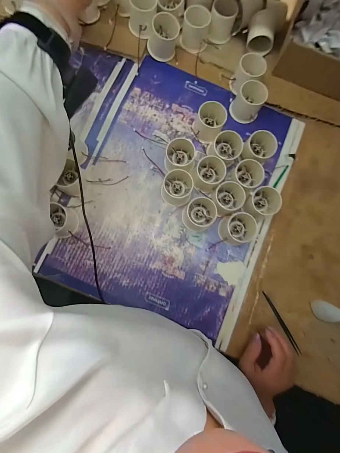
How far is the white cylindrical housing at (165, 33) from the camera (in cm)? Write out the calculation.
Opposite edges: (168, 12), (158, 61)
Real span parallel to the image plane ≈ 9.5 cm
Apparent span = √((168 - 158)² + (61 - 12)²) = 50 px
Focal length ≈ 220 px
Depth = focal length × real span / apparent span = 220 × 9.5 / 50 = 41.8 cm
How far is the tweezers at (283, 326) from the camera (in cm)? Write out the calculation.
Opposite edges: (263, 290), (300, 354)
Real span parallel to the image plane ≈ 13.2 cm
Apparent span = √((300 - 263)² + (354 - 290)²) = 74 px
Depth = focal length × real span / apparent span = 220 × 13.2 / 74 = 39.2 cm
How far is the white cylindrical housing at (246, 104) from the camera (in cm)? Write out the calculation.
Opposite edges: (260, 81), (236, 121)
Real span parallel to the image plane ≈ 8.8 cm
Apparent span = √((260 - 236)² + (121 - 81)²) = 47 px
Depth = focal length × real span / apparent span = 220 × 8.8 / 47 = 41.2 cm
